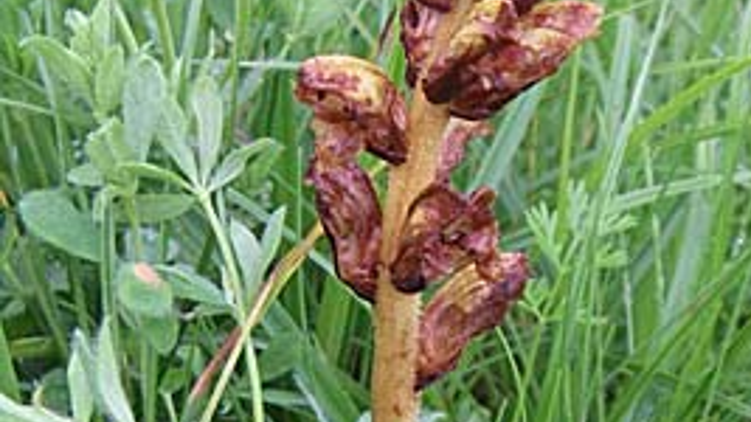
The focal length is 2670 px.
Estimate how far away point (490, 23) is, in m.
0.317
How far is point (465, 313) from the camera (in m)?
0.342
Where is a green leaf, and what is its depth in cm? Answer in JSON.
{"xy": [113, 386], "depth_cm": 31.7}
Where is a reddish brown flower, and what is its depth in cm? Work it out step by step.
Pixel: (507, 52)
Opposite edges: (426, 94), (597, 7)
Apparent span = √((597 − 426)² + (94 − 7)²) = 192 px
Actual span ≈ 2.3 cm
Distance = focal length × actual span / apparent span = 2670 × 2.3 / 192 = 32.0 cm
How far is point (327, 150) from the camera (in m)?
0.332
